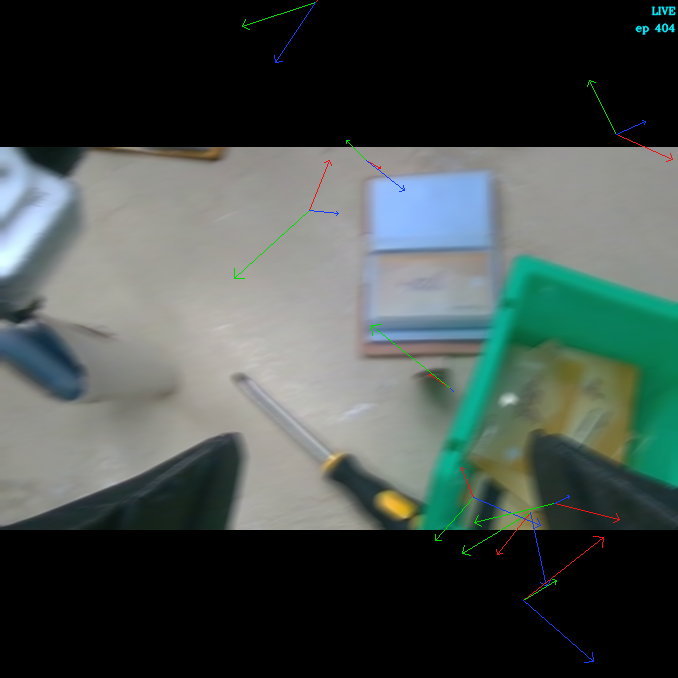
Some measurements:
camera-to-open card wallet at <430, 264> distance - 38.9 centimeters
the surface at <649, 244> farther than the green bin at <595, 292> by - 8.9 centimeters
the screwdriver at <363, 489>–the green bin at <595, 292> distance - 18.3 centimeters
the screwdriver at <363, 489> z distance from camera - 32.8 centimeters
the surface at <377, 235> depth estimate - 40.8 centimeters
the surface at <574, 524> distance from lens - 10.8 centimeters
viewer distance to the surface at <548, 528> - 12.7 centimeters
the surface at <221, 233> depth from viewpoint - 44.9 centimeters
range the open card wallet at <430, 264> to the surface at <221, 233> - 17.9 centimeters
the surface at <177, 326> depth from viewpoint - 42.2 centimeters
